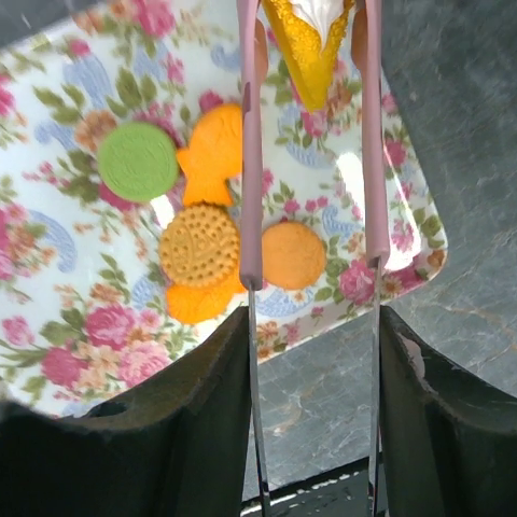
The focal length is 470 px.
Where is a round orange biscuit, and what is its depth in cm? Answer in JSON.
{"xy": [292, 245], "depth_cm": 28.0}
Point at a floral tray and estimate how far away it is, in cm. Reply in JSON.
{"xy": [10, 250], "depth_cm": 26.9}
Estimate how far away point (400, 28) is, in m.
0.27
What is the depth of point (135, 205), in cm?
27.1
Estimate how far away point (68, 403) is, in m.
0.29
